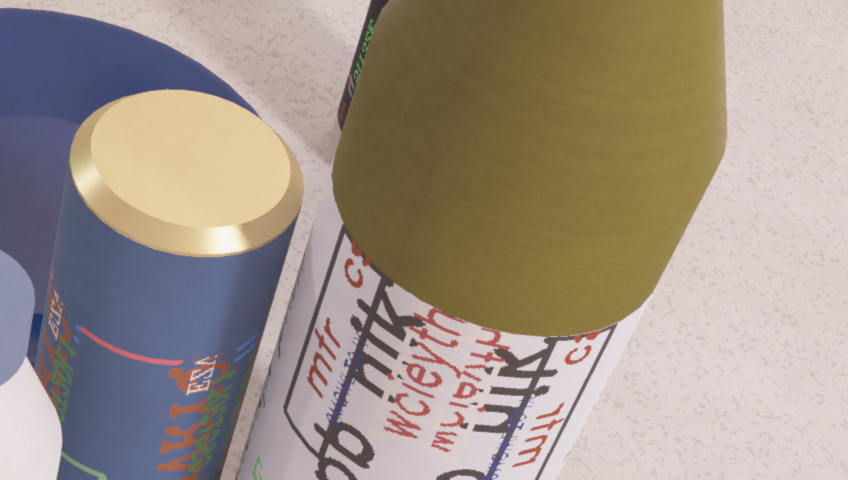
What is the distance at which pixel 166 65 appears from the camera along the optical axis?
0.577 metres

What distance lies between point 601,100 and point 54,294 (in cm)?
15.0

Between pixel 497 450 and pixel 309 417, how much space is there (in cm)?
4.5

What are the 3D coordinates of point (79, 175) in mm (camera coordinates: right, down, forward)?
(-75, -14, 368)

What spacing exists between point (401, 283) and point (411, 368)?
0.071 feet

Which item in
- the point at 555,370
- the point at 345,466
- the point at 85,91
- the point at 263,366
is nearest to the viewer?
the point at 555,370

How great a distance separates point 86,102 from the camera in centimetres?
57.0

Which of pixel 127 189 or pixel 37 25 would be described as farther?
pixel 37 25

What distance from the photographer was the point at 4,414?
33.1 centimetres

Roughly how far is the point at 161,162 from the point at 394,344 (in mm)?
68

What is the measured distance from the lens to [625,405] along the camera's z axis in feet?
1.797

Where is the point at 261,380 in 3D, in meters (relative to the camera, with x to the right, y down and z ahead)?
(-0.050, 0.043, 0.514)

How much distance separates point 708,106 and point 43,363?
179mm

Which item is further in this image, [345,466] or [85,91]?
[85,91]

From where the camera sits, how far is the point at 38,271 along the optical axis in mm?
516

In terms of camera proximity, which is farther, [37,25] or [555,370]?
[37,25]

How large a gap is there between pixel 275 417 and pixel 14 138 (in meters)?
0.200

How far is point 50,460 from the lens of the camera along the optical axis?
349mm

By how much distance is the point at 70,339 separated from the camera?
392mm

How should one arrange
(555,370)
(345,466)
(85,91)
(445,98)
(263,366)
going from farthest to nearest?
(85,91) → (263,366) → (345,466) → (555,370) → (445,98)

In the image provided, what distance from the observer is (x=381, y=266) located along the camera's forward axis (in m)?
0.344

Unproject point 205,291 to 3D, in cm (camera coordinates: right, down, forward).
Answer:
(-4.8, 1.1, 37.2)

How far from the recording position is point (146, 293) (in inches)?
14.59
